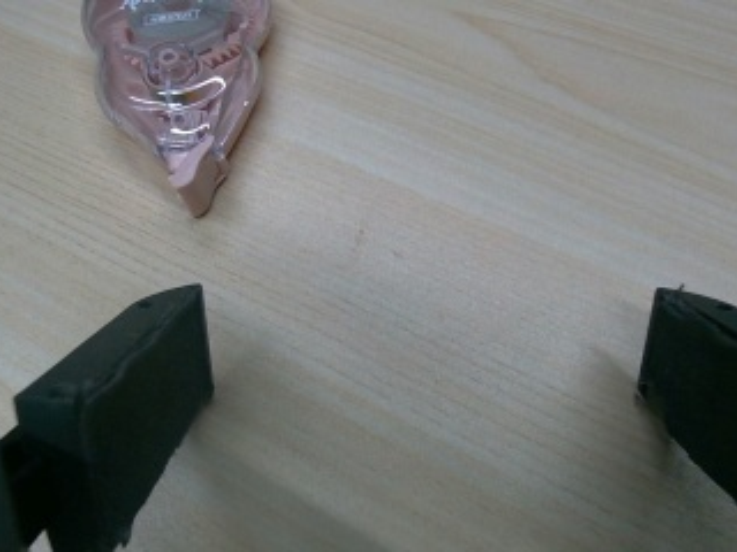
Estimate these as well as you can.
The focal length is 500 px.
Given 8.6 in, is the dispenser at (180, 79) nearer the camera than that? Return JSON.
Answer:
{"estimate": true}
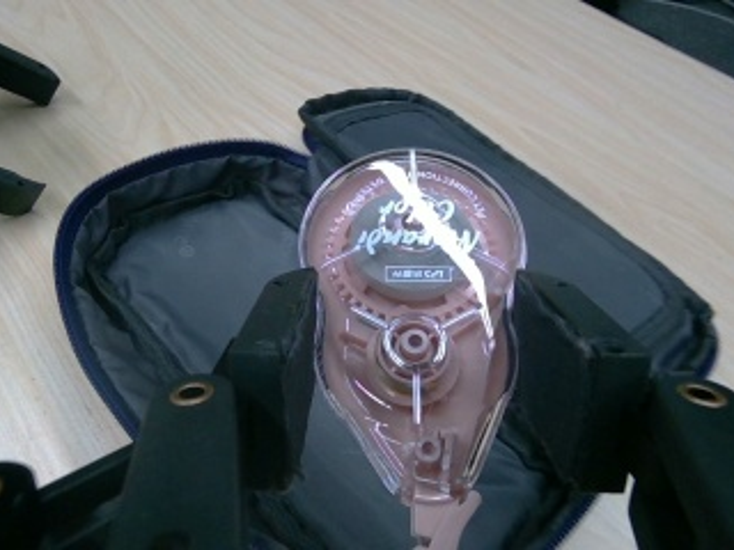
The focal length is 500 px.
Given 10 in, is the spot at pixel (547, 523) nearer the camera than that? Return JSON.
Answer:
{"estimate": true}
